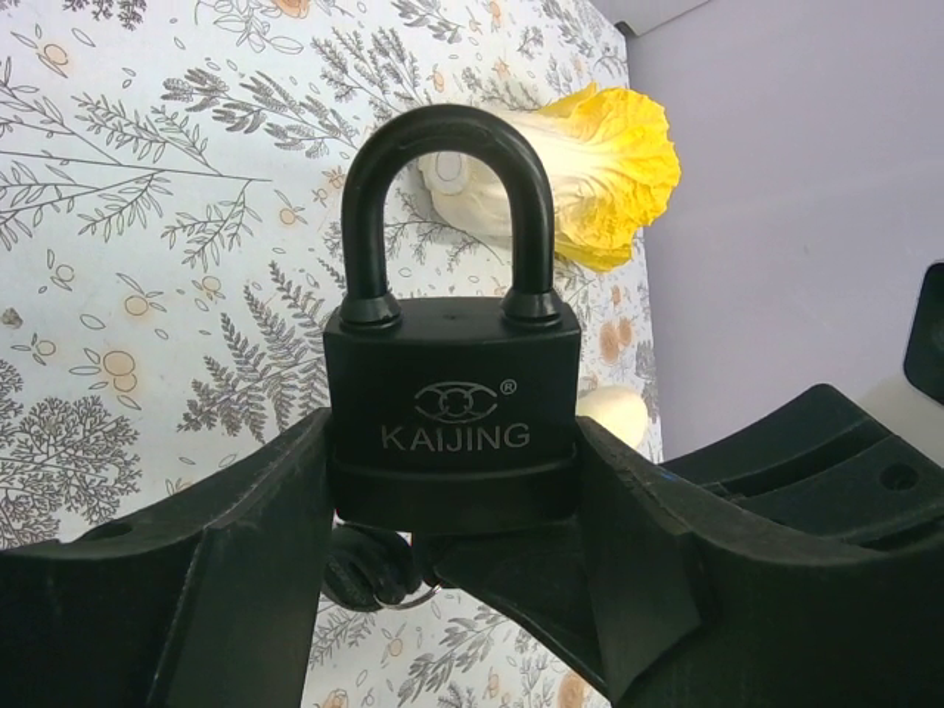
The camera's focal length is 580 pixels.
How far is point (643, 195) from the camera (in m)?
0.418
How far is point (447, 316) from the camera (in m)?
0.123
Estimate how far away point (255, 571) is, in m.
0.090
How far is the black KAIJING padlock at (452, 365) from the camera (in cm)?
11.8
